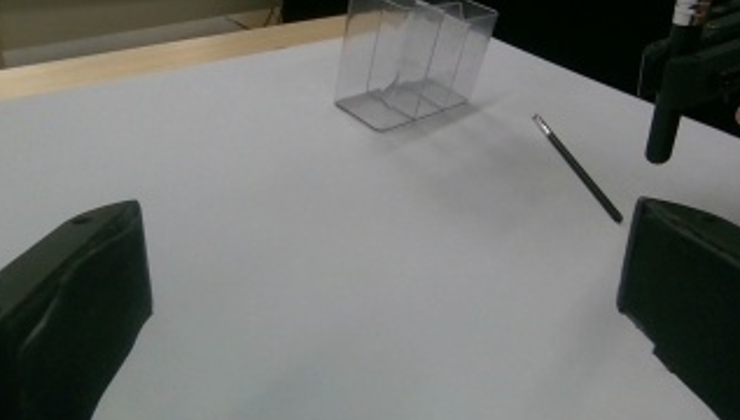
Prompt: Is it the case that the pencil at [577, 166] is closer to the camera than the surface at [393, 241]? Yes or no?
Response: no

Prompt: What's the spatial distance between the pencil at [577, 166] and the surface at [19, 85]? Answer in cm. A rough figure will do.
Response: I get 46 cm.

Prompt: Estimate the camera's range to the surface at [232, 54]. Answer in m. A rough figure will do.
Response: 0.52 m.

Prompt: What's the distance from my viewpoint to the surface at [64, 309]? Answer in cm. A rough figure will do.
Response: Around 6 cm.

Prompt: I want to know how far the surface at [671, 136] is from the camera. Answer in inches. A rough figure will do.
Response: 10 in or so.

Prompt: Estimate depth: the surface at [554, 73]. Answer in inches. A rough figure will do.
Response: Somewhere near 23 in.

